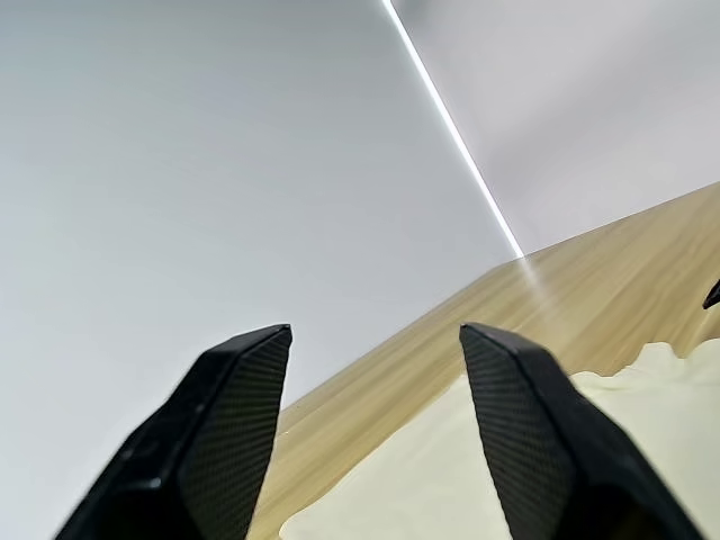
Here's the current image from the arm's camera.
### i need the depth for the surface at (401,375)
55.2 centimetres

### What is the distance between the camera and the surface at (637,416)?
24.9 centimetres

### What's the z-distance of the surface at (702,324) from the camera?
29.3 centimetres

### depth from camera for the surface at (285,515)
35.2 centimetres

### Measure the surface at (637,416) to the surface at (368,519), straight line.
23.3 centimetres

### What is the distance between the camera and the surface at (34,374)?
50.1 centimetres

